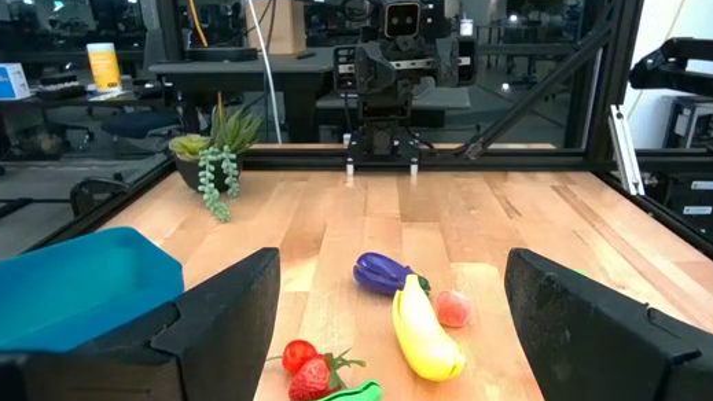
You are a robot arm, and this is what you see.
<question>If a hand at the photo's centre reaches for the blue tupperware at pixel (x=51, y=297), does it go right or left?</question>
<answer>Left</answer>
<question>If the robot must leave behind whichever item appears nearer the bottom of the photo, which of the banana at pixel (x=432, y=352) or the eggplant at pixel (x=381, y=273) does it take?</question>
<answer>The eggplant</answer>
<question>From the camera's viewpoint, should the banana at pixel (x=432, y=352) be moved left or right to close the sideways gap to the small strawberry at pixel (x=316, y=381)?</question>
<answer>Left</answer>
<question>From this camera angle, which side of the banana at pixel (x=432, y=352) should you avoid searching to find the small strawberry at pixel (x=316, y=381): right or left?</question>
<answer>Right</answer>
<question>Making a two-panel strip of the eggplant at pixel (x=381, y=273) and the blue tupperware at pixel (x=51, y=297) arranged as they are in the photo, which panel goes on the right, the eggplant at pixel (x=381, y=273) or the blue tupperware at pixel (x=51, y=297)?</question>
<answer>The eggplant</answer>
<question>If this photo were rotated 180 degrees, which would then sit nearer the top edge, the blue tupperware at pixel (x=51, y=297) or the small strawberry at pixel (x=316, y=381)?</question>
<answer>The small strawberry</answer>
